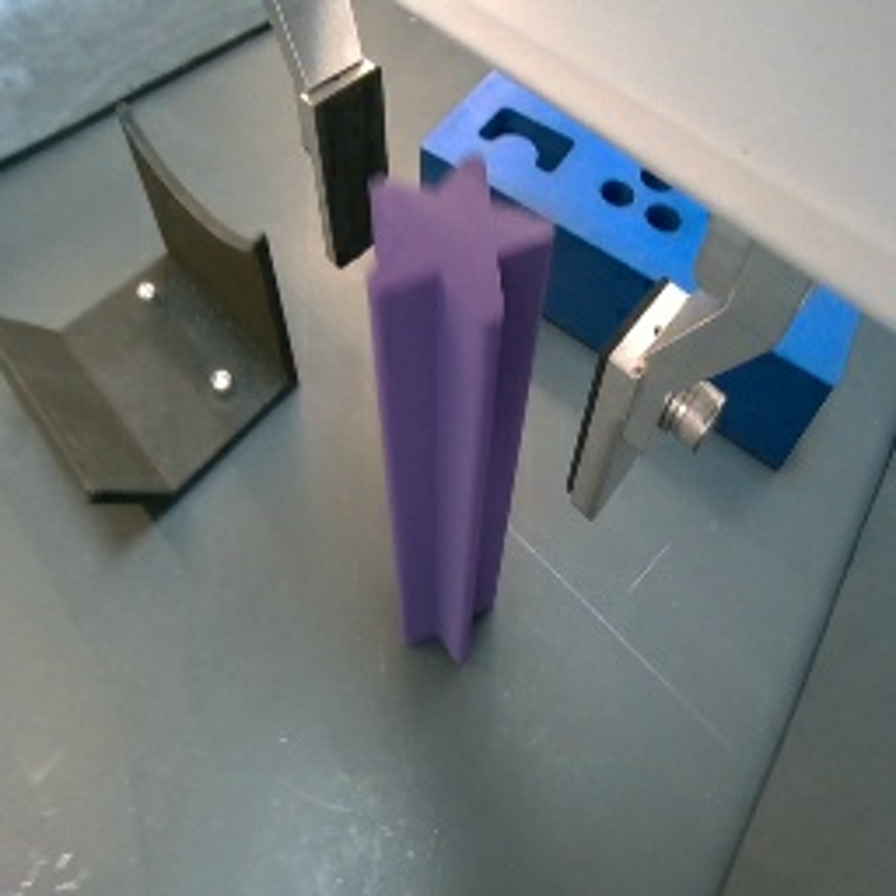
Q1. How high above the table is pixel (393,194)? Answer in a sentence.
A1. It's 150 mm up.

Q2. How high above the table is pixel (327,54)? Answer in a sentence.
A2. Its height is 163 mm.

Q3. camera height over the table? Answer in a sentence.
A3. It's 226 mm up.

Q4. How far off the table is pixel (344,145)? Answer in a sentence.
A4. It's 149 mm up.

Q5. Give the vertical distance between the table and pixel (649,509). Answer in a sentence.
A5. Its height is 0 mm.

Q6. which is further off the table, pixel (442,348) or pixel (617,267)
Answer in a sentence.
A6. It's pixel (442,348).

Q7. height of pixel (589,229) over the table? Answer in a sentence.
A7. Its height is 50 mm.

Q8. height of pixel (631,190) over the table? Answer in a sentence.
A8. Its height is 49 mm.

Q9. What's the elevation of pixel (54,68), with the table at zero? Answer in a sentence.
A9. It's 25 mm up.

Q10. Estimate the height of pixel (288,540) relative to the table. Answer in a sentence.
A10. Its height is 0 mm.

